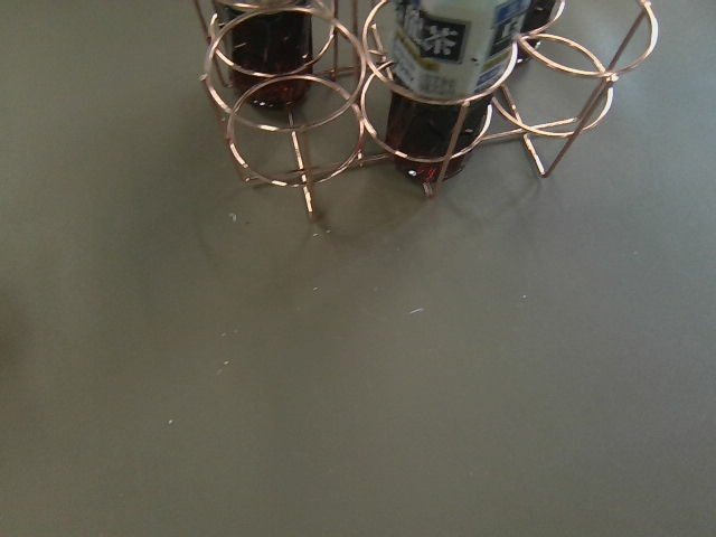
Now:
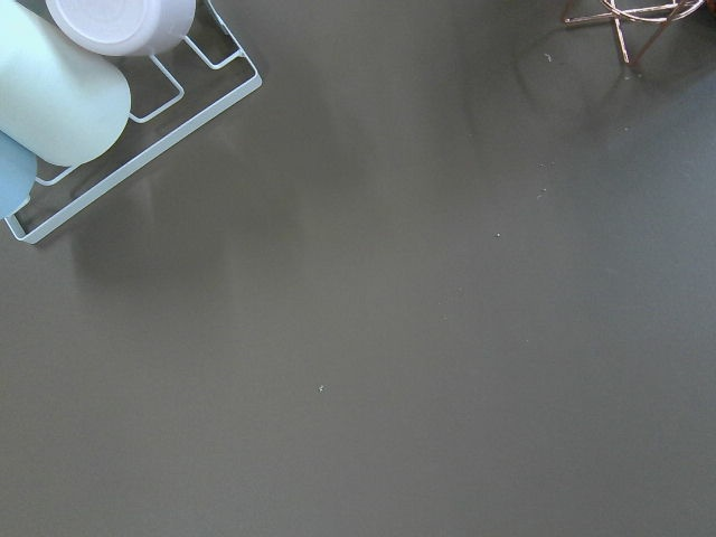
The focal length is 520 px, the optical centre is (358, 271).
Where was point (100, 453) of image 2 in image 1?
out of view
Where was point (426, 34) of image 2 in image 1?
[102, 198]
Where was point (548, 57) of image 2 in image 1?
[233, 217]
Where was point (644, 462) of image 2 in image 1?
out of view
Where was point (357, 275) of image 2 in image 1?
out of view
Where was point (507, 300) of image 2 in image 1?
[176, 506]
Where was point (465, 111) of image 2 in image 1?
[140, 280]
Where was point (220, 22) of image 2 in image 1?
out of view
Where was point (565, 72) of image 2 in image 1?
[251, 231]
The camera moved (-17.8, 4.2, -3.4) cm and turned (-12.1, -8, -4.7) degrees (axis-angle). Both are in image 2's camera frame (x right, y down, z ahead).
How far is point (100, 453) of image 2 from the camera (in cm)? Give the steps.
Match in image 1: out of view, so can't triangulate
Depth by eye ≈ 38.2 cm
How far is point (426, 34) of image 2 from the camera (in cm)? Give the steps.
Match in image 1: (102, 198)
Lens distortion: small
With the camera's turn undone = (102, 198) rotated by (12.1, 8, 4.7) degrees = (187, 70)
Parallax in x = 187 − 426 = -239 px
Pixels from centre = 187 − 358 = -171 px
Depth = (focal length × move right − pixels from centre × move ahead) / parallax = (520 × (-17.8) − (-171) × (-3.4)) / (-239) = (-9256 − 581.4) / (-239) = -9837.4 / (-239) = 41.2 cm
